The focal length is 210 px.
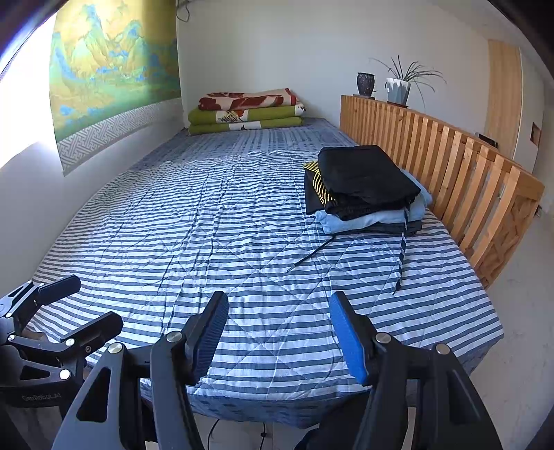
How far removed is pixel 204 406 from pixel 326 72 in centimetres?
231.5

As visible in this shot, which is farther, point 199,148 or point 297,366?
point 199,148

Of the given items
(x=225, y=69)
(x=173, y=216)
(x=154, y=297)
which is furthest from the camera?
(x=225, y=69)

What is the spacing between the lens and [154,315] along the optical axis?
0.329 meters

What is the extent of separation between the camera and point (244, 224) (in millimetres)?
528

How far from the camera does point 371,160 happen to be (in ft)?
1.605

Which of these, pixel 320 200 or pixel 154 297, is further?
pixel 320 200

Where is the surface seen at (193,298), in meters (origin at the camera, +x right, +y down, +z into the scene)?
(-0.158, 0.113, 0.361)

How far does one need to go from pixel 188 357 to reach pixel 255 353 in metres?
0.260

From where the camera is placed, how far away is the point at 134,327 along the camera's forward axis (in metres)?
0.306

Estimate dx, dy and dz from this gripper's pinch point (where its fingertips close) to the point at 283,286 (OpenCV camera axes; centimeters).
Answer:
(0.6, 5.3, 25.5)

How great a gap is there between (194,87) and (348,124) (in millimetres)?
1522

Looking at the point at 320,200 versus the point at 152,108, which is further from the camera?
the point at 152,108

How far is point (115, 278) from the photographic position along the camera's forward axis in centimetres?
39.5

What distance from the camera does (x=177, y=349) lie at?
65 mm

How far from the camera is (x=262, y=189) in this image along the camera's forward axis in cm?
66.8

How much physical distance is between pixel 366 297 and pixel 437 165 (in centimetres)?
51.5

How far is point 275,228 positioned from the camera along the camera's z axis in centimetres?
51.5

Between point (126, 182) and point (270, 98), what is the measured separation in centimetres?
119.4

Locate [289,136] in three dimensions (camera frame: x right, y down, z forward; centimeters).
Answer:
(6.9, -66.3, 127.6)

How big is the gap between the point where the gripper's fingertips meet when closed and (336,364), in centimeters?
22.0

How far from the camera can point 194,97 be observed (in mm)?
1657

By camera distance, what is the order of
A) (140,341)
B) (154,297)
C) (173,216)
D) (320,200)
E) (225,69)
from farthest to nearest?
1. (225,69)
2. (173,216)
3. (320,200)
4. (154,297)
5. (140,341)

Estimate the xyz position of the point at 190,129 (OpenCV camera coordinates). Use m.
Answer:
(-0.746, -0.907, 1.507)

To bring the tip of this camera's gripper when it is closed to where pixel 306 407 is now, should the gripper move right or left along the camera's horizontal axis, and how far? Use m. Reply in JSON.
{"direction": "right", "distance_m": 0.039}

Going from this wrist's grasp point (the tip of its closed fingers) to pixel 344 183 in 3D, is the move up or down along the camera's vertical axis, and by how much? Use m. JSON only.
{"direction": "up", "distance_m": 0.146}

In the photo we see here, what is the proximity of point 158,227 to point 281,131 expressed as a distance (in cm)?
118.0
